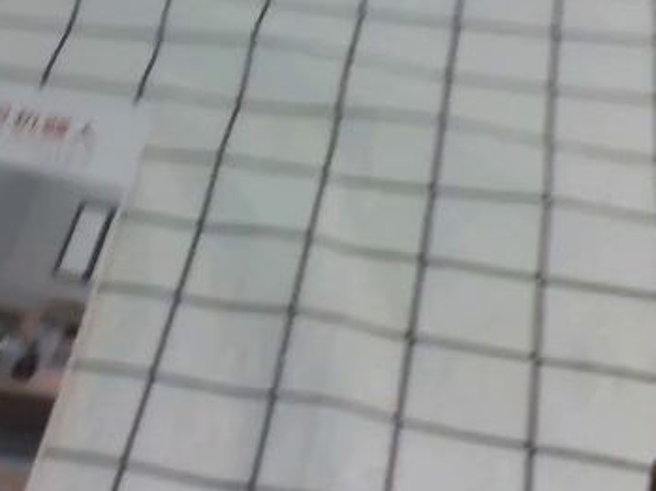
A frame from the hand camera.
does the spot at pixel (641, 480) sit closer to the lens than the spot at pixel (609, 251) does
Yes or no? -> yes
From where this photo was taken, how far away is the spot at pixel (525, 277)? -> 0.471 m
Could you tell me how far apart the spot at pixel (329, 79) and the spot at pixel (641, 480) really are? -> 0.236 m
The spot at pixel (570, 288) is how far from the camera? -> 0.468 m
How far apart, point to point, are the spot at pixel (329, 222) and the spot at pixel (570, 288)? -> 0.103 m
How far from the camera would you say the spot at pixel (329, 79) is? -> 0.545 m
